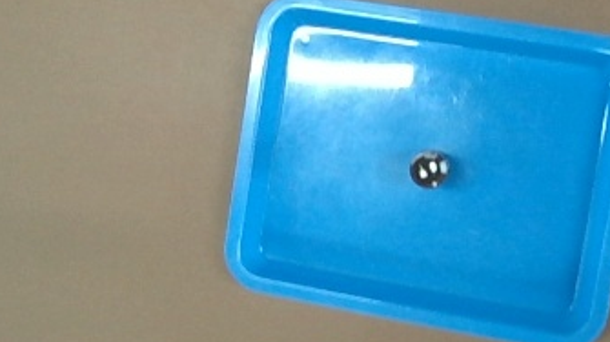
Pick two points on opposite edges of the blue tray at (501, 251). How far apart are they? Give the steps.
Actual size ≈ 26.5 cm
Edge pixels: (412, 321), (458, 15)
Apparent size = √((458 - 412)² + (321 - 15)²) = 309 px
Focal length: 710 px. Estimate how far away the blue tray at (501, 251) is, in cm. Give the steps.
Distance from the camera = focal length · actual size / apparent size = 710 · 26.5 / 309 = 60.9 cm
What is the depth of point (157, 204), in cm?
65.7
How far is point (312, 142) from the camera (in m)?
0.638
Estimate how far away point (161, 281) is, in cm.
65.9
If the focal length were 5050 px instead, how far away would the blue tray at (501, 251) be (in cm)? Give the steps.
Distance from the camera = focal length · actual size / apparent size = 5050 · 26.5 / 309 = 433.1 cm
